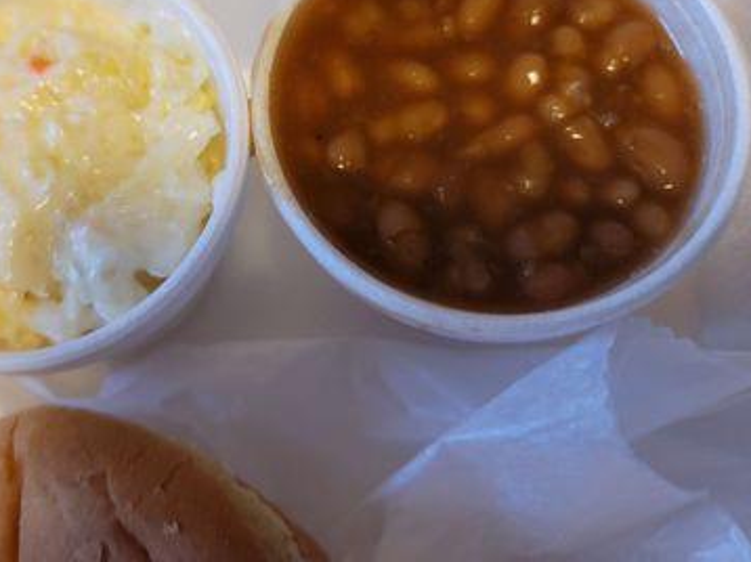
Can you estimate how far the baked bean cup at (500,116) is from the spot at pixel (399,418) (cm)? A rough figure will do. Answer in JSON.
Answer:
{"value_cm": 6}
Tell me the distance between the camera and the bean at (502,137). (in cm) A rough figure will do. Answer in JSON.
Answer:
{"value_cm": 29}
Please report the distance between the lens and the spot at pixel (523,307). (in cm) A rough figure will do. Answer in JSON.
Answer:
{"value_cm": 27}
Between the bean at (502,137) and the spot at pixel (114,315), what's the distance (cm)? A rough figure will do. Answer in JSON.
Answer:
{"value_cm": 8}
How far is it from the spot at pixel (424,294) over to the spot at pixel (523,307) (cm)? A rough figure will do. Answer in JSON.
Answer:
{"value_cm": 2}
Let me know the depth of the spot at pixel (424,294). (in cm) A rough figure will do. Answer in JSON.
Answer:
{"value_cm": 28}
